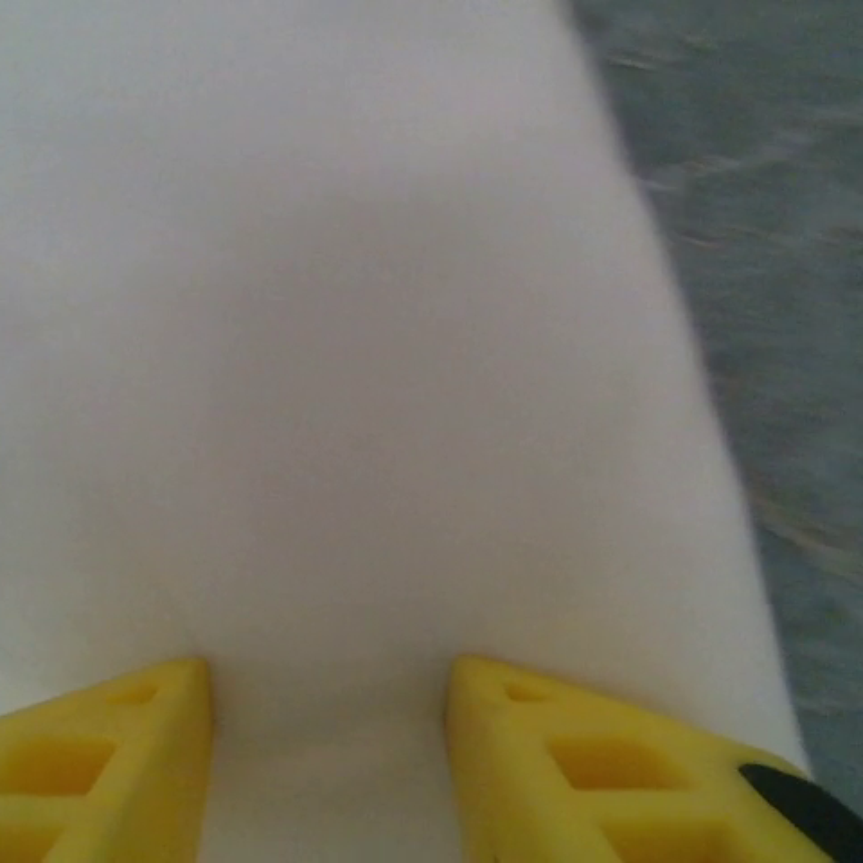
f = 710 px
| TCP to the white cloth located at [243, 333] along tool axis | 2.9 centimetres. |
| the white cloth height off gripper centerline, wrist view | Up by 4.0 centimetres. |
| left or right from the fingertips to the white cloth | Left. |
